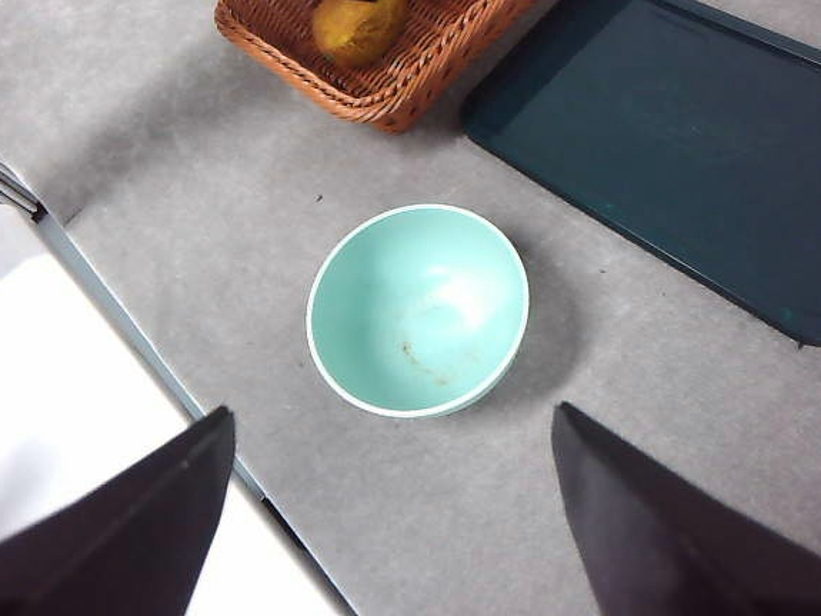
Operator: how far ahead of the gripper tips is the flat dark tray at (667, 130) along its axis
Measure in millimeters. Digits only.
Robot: 295
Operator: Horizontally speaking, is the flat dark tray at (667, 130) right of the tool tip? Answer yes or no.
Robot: Yes.
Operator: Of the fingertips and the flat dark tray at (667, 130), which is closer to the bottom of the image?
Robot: The fingertips.
